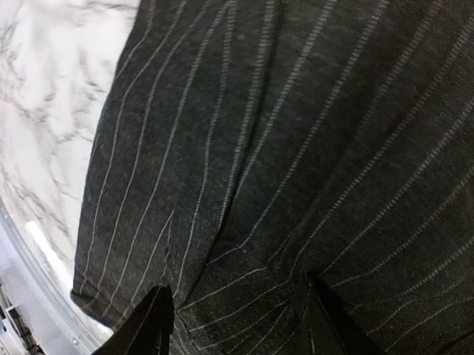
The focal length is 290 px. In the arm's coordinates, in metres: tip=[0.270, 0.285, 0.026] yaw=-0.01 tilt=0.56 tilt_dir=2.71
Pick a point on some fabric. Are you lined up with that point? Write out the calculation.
Fabric: pixel (304, 121)
Spot straight below the gripper: (252, 277)
Offset right in the image ≈ 0.015 m
Offset up in the image ≈ 0.061 m
Image right, in the arm's axes = (cos(yaw), sin(yaw)) = (cos(-0.01), sin(-0.01)) = (1.000, -0.010)
Image up, in the arm's axes = (-sin(yaw), cos(yaw)) = (0.010, 1.000)
Move = offset right × image right + offset up × image up = 0.015 × (1.000, -0.010) + 0.061 × (0.010, 1.000) = (0.016, 0.061) m
New position = tip + move = (0.270, 0.285) + (0.016, 0.061) = (0.286, 0.346) m
Distance to move = √(0.016² + 0.061²) = 0.063 m
Lined up (within 0.02 m)? 0.063 ≥ 0.02, so no
